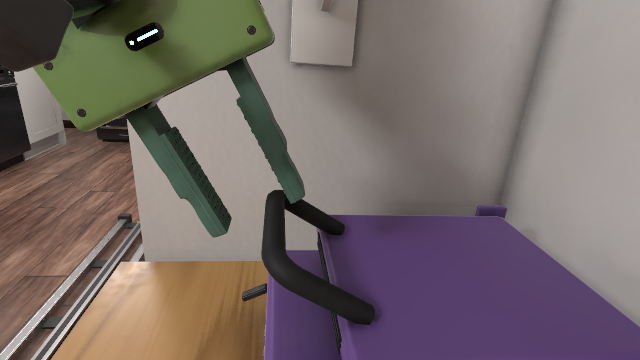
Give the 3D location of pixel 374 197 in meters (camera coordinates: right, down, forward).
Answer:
(0.077, 0.025, 0.499)

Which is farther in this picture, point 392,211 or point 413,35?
point 392,211

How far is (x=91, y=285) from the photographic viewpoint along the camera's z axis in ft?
5.418

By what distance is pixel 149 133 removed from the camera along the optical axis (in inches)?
7.66

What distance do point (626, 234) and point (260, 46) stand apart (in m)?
0.375

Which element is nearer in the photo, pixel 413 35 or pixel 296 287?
pixel 296 287

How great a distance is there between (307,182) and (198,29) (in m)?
0.323

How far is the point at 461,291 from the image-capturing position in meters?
0.235

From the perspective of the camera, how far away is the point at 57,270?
177.8cm

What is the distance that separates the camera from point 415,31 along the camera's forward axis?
42.5 cm

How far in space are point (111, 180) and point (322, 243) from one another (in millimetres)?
3102

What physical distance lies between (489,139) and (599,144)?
13.4 cm

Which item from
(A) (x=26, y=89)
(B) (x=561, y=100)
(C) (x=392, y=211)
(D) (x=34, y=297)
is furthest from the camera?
(A) (x=26, y=89)

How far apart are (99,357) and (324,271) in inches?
8.40

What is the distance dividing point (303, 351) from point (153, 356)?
15.6 centimetres

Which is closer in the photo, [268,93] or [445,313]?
[445,313]

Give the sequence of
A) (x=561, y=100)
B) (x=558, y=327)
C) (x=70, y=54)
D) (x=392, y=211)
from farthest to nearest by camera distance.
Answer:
1. (x=392, y=211)
2. (x=561, y=100)
3. (x=558, y=327)
4. (x=70, y=54)

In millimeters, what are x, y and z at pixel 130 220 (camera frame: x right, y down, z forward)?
(-1198, 256, 2242)

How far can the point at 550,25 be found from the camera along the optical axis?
435 millimetres

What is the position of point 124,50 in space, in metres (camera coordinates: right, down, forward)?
(-0.093, -0.062, 0.168)

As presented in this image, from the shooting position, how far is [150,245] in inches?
19.26

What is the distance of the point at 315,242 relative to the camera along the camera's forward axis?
20.29 inches

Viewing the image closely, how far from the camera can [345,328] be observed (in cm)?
19.9
